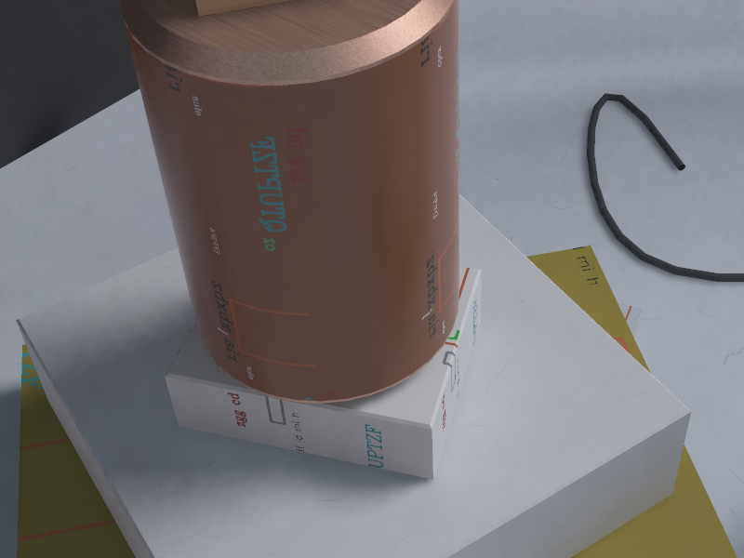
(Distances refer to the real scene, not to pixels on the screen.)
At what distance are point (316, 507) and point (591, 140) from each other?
256 millimetres

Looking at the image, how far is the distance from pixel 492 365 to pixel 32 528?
0.15 metres

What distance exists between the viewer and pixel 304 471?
32.3 cm

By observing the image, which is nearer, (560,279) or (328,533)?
(328,533)

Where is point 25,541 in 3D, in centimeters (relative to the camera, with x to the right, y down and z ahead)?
(-10.7, 8.1, 36.2)

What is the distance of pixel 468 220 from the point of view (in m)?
0.39

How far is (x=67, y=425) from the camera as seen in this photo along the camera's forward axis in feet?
1.21

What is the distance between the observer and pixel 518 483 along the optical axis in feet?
1.04

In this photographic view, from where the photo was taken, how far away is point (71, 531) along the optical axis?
1.193ft

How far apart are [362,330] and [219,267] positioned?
0.04 metres

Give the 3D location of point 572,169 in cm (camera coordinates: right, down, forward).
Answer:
(8.6, -4.7, 50.4)

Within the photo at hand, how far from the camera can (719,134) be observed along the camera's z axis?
20.28 inches

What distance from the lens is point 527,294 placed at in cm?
36.5

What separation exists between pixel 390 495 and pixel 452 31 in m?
0.13

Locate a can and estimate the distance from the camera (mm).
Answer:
[310,183], 250 mm

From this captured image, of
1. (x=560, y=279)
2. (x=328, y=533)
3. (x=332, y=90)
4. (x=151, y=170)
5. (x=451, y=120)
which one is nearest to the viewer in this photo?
(x=332, y=90)

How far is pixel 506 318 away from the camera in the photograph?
0.36 m
